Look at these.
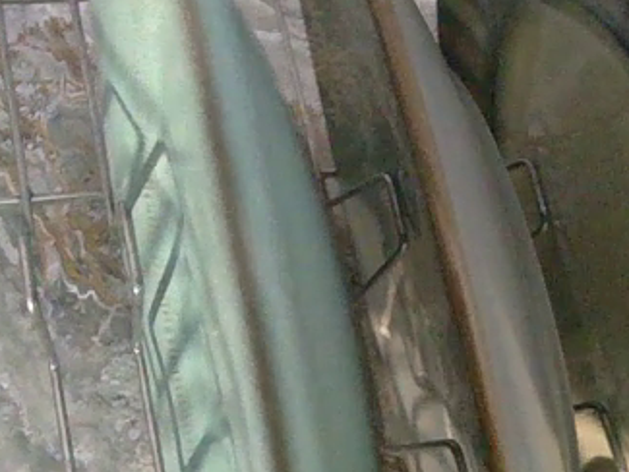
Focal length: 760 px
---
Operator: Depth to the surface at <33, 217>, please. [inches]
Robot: 11.0 inches
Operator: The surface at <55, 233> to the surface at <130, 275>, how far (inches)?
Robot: 1.2 inches
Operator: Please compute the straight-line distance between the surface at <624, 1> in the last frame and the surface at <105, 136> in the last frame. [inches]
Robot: 8.4 inches
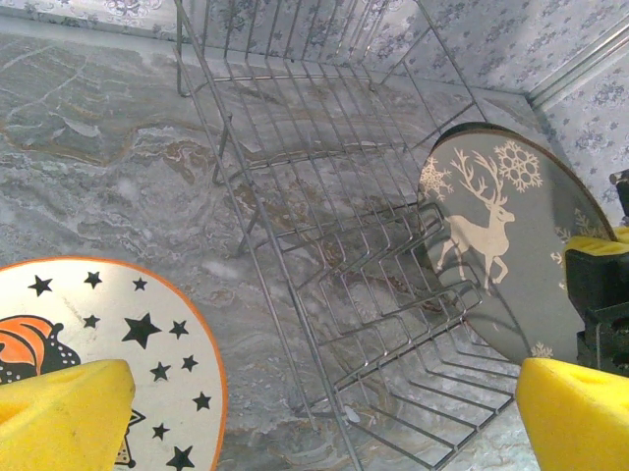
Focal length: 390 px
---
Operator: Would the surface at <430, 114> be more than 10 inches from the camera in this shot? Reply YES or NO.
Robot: YES
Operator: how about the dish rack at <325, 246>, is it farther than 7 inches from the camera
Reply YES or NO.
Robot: YES
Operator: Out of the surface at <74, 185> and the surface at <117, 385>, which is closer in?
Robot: The surface at <117, 385>
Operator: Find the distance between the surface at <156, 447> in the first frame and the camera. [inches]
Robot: 10.4 inches
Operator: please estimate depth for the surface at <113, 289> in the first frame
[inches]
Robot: 11.0 inches
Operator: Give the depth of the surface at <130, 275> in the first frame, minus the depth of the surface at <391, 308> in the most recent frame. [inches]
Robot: -5.8 inches
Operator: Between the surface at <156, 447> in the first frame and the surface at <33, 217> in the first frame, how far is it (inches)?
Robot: 3.7 inches
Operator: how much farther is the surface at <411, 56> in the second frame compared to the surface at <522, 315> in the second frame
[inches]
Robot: 10.5 inches
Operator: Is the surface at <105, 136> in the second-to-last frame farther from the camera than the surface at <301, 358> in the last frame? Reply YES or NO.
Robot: NO
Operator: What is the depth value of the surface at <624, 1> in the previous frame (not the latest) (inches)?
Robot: 4.5 inches
